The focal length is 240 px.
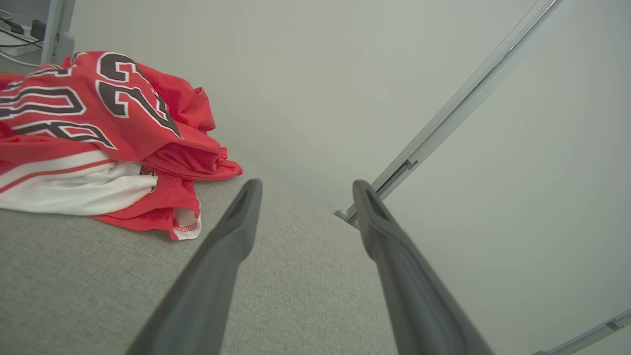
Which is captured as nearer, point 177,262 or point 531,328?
point 177,262

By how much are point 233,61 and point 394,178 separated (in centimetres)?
55.8

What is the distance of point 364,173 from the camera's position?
0.721 m

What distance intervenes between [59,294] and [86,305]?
18mm

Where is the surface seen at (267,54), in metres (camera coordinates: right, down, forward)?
(-0.123, -0.296, 0.613)

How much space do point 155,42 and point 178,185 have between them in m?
0.580

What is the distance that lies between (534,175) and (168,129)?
895mm

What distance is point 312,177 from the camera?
0.741 m

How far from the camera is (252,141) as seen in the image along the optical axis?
0.709m

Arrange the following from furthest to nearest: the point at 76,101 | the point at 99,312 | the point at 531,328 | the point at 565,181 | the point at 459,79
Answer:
the point at 531,328 > the point at 565,181 > the point at 459,79 > the point at 76,101 > the point at 99,312

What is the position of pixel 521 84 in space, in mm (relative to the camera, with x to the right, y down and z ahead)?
(518, -218, 587)

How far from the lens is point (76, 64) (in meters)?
0.205

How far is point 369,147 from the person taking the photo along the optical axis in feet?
2.259

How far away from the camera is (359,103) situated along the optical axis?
64.2cm

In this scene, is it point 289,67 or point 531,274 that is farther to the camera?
point 531,274

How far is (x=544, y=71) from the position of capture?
0.570m

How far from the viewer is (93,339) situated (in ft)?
0.482

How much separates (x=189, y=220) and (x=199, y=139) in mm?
87

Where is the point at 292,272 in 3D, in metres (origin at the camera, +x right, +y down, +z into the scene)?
(-0.027, 0.120, 0.281)

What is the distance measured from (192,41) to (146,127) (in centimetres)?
52.7

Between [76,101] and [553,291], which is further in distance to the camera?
[553,291]

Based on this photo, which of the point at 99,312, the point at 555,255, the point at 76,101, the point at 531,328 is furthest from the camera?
the point at 531,328

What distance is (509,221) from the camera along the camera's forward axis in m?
0.742
